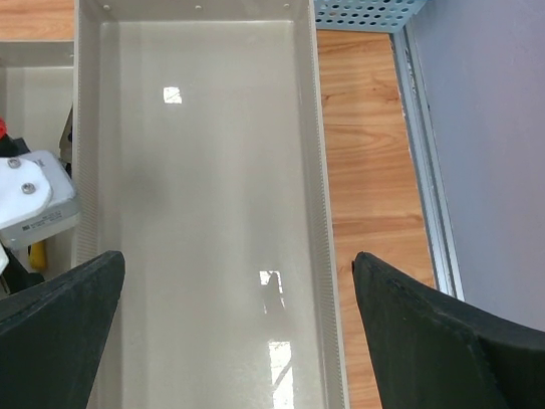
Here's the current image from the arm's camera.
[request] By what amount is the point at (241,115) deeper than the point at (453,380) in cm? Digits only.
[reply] 22.9
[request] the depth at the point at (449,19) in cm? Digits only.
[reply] 51.2
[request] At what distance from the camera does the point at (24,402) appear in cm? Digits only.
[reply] 8.3
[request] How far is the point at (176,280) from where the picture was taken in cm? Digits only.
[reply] 27.7
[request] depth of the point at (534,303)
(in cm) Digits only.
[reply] 41.9
